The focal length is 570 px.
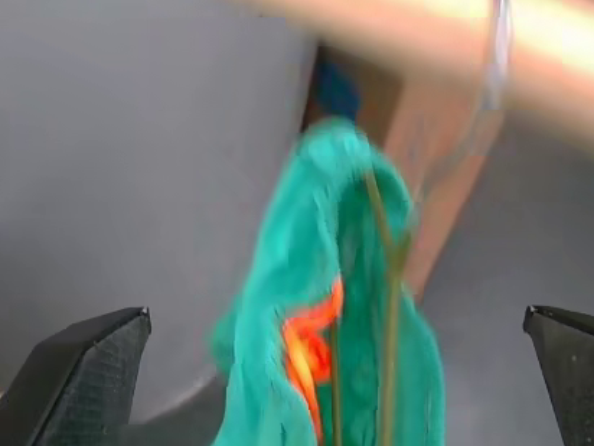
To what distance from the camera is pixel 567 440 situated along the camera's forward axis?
9.5 cm

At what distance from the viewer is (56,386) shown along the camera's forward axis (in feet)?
0.230

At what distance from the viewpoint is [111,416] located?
0.086m

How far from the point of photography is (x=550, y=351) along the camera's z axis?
0.100 meters

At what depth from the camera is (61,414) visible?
0.067 meters

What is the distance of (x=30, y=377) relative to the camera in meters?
0.073
